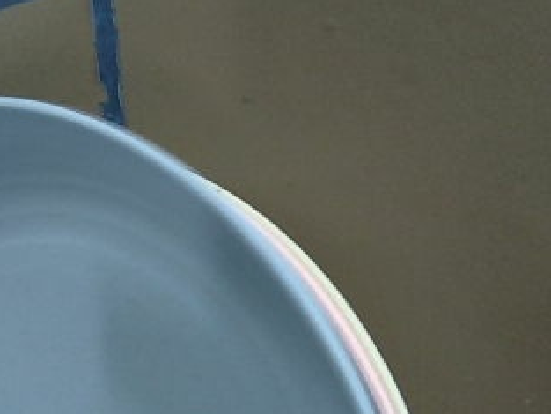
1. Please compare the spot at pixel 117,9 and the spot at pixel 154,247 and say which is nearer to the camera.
the spot at pixel 154,247
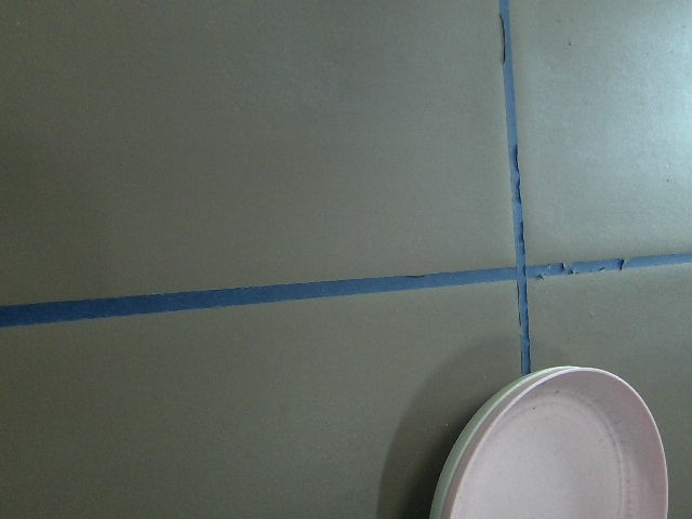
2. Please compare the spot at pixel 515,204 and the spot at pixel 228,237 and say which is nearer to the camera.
the spot at pixel 228,237
